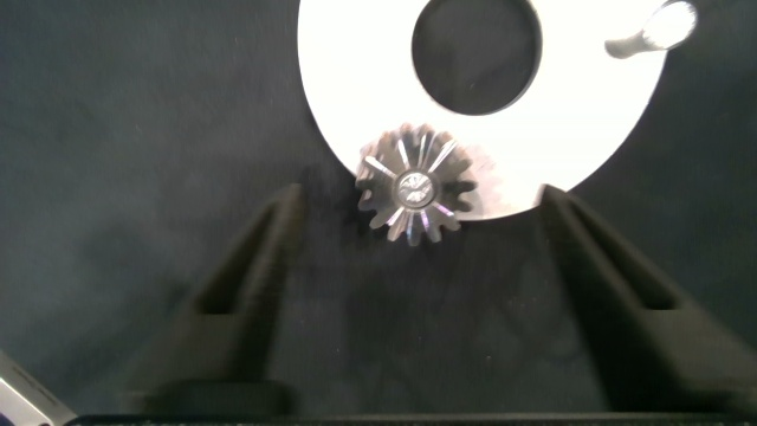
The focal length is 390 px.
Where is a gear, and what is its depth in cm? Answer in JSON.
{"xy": [414, 165], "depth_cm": 13.4}
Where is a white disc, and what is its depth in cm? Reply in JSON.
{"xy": [539, 142], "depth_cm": 15.5}
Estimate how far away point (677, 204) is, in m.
0.165
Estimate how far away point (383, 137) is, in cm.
15.4
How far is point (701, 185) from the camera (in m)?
0.162
